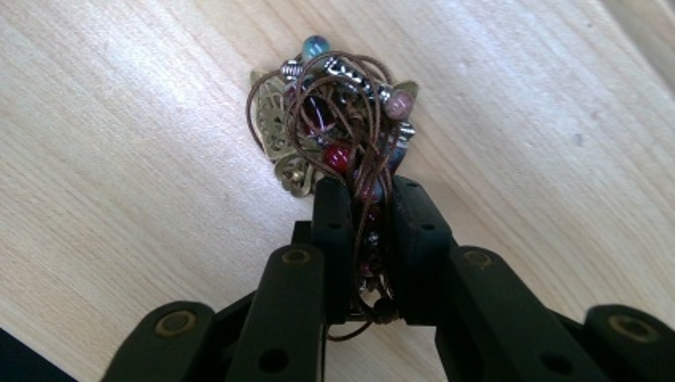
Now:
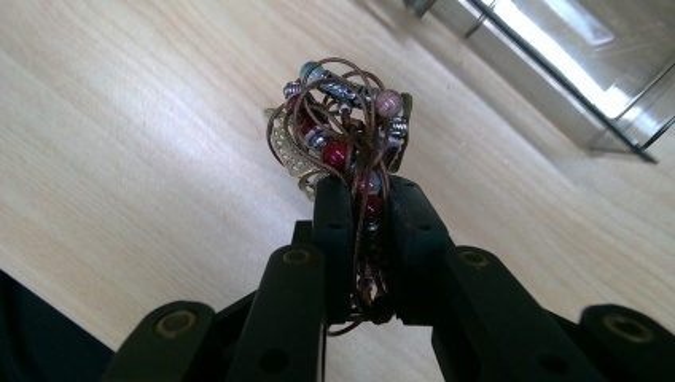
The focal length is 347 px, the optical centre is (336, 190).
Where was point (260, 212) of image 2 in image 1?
[280, 195]
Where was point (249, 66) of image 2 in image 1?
out of view
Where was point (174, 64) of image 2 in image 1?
out of view
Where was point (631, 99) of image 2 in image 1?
out of view
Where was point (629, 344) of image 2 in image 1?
on the gripper
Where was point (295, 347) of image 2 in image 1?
on the gripper
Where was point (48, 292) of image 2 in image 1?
out of view
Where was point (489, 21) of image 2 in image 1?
out of view
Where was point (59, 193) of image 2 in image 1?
out of view
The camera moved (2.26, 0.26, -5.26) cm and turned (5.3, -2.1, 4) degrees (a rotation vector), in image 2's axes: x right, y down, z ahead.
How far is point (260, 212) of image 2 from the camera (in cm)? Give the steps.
Match in image 1: (280, 195)
Lens distortion: small
With the camera's turn undone = (280, 195) rotated by (-5.3, 2.1, -4) degrees = (294, 231)
Parallax in x = 294 - 260 = 34 px
Pixels from centre = 294 - 336 = -42 px
Depth = (focal length · move right - pixels from centre · move ahead) / parallax = (347 · 2.26 - (-42) · (-5.26)) / 34 = (784.22 - 220.92) / 34 = 563.3 / 34 = 16.6 cm
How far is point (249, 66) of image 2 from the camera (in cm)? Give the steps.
Match in image 1: out of view, so can't triangulate
Depth ≈ 15.1 cm
